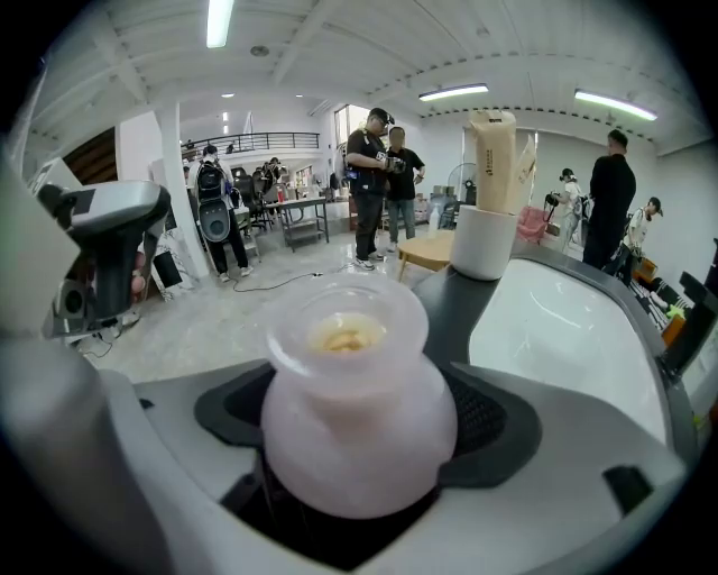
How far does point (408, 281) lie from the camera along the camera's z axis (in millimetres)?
1701

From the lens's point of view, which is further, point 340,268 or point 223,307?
point 340,268

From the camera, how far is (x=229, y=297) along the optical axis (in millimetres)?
1609

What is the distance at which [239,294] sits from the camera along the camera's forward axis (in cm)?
164.1

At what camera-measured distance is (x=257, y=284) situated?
182.1cm

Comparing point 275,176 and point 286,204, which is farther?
point 275,176

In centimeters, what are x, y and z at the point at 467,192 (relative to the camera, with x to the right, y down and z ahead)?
(219.4, -176.2, 283.0)

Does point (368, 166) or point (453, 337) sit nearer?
point (453, 337)

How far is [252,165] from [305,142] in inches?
106.10

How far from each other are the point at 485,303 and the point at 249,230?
290.2 cm

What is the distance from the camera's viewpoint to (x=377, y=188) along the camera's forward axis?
1608 millimetres

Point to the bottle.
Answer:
(355, 432)

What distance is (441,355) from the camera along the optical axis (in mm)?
125

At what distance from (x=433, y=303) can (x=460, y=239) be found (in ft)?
0.335

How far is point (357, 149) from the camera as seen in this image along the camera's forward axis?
4.491 feet

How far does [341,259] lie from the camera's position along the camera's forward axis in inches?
90.22

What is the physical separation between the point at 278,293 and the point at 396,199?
1757 millimetres

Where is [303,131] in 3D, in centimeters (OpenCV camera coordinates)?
(-255.4, -694.1, 620.1)
